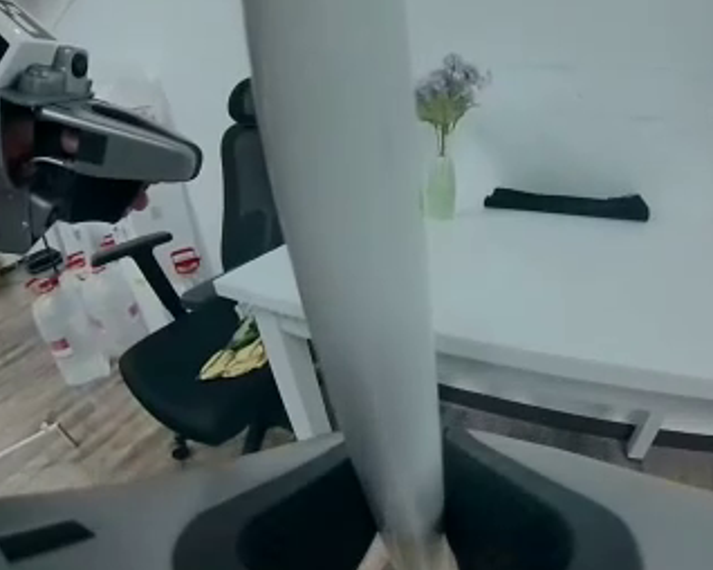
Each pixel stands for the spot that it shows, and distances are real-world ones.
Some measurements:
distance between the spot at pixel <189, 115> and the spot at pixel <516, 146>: 1.25 m
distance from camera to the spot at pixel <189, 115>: 1.26 m
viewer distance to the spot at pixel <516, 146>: 0.68 m
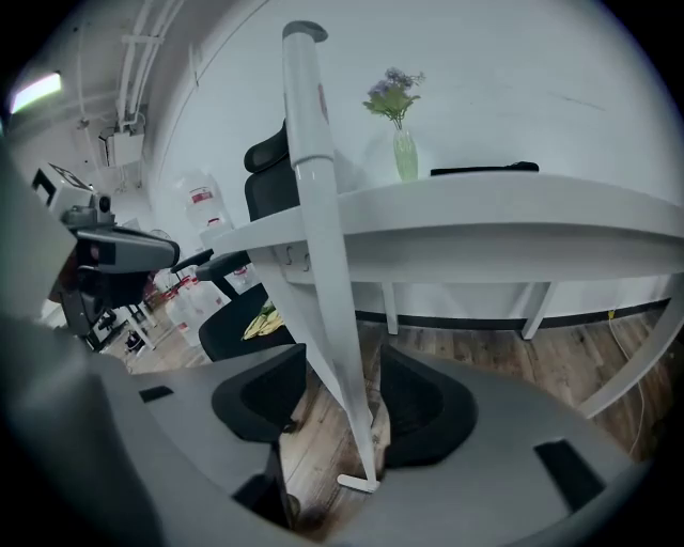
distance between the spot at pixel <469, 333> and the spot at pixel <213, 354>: 1.12 m
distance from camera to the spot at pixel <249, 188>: 0.71 m
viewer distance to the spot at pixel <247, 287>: 1.05 m
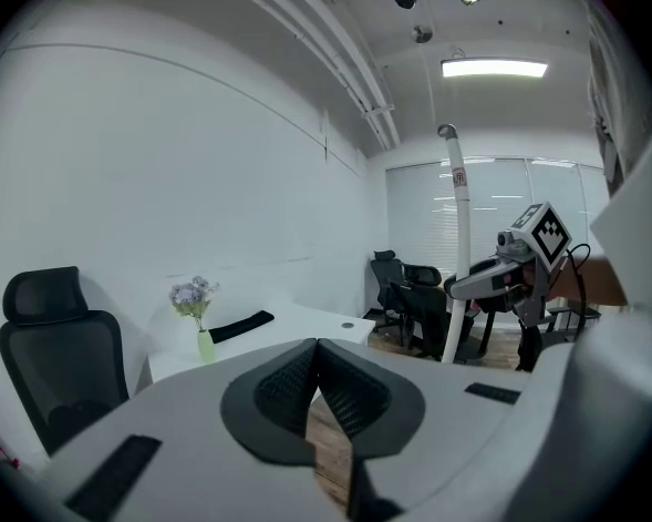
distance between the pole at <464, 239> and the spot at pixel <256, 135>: 1.11 m
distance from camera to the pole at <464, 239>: 0.20 m
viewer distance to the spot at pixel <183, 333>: 0.54 m
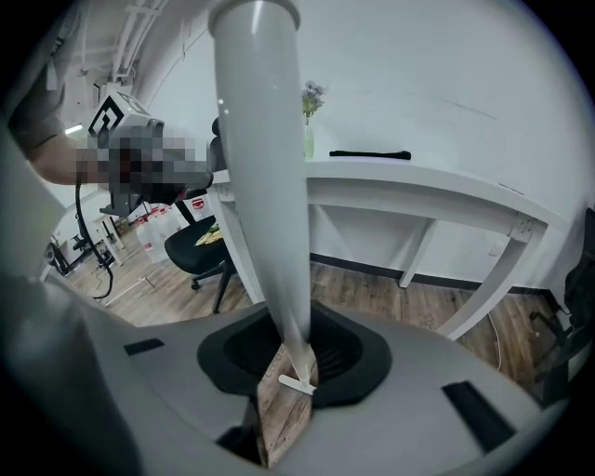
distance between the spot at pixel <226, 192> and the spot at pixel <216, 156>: 0.79 m
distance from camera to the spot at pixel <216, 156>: 0.83 m
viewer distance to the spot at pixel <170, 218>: 1.25 m
